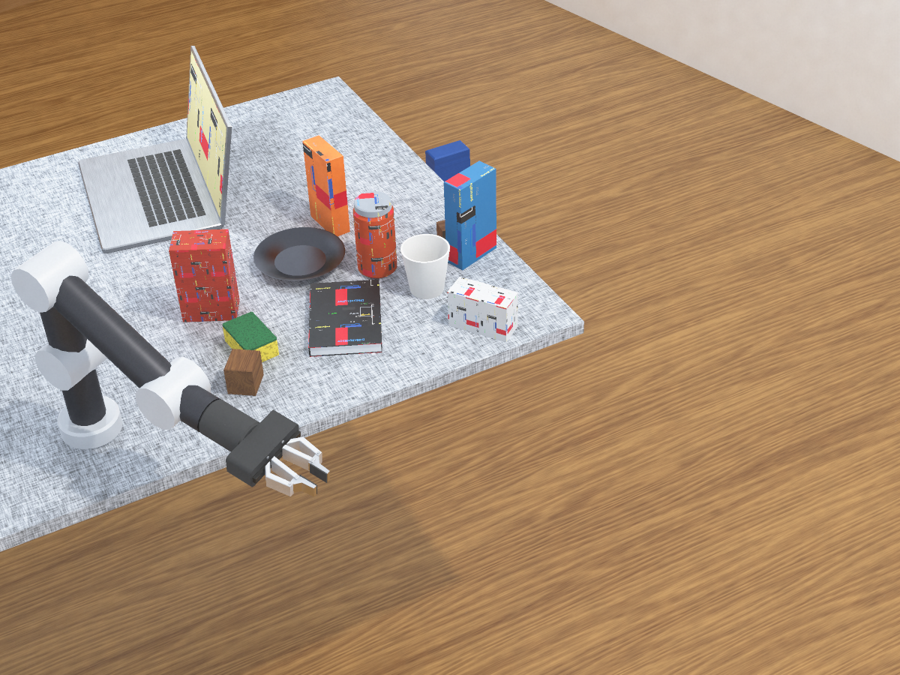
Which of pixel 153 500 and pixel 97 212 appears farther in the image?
pixel 153 500

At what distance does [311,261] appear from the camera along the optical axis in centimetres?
247.2

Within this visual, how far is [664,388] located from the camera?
140.87 inches

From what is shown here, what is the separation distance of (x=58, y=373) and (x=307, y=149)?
0.704m

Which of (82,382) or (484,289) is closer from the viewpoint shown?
(82,382)

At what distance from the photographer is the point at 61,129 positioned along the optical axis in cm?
472.9

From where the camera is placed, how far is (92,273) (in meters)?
2.468

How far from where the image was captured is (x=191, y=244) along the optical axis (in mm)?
2259

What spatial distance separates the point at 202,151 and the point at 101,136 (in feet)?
7.148

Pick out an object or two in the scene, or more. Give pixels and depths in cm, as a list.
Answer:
- sponge [250,335]: 225.0 cm

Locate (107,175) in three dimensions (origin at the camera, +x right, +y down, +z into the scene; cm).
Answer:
(-70.1, -33.2, 270.9)

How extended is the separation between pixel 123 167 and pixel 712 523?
1.601 m

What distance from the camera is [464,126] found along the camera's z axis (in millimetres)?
4671

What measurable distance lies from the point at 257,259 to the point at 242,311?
0.133 m

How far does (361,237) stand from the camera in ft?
7.796

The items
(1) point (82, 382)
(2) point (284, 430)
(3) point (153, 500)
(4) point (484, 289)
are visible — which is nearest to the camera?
(2) point (284, 430)

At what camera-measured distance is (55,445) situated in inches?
83.12

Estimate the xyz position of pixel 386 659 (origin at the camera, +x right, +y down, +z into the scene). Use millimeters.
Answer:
(-139, 709, 2913)
